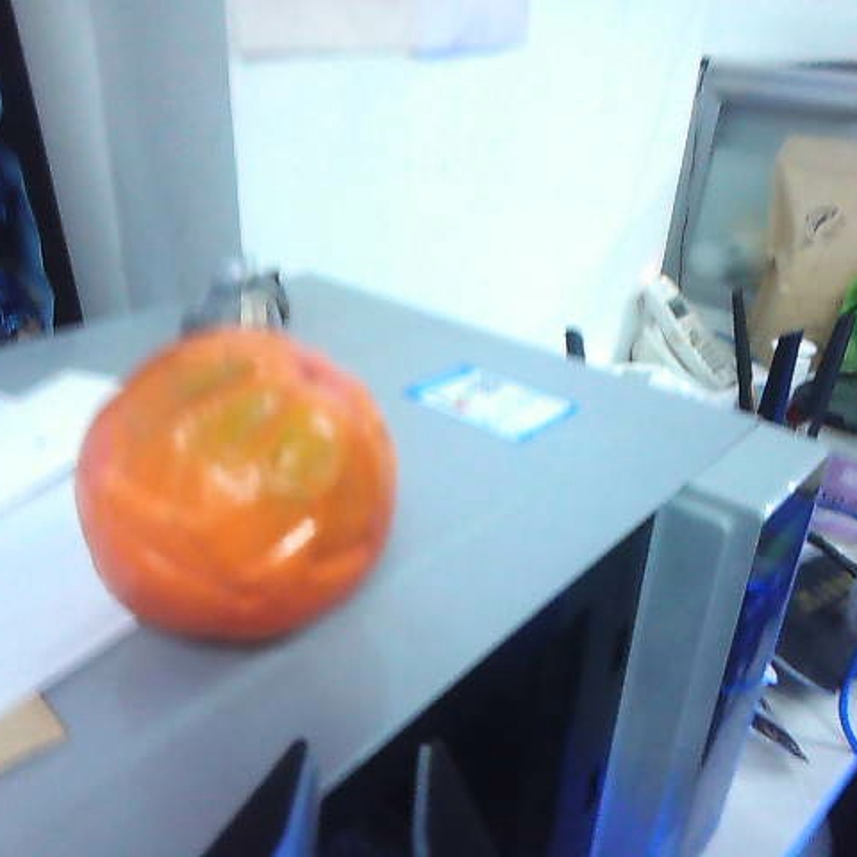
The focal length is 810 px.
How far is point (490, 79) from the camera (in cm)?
68.1
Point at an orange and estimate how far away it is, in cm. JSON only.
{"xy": [236, 481], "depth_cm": 17.4}
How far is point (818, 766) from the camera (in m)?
0.51
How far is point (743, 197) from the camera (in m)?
1.08
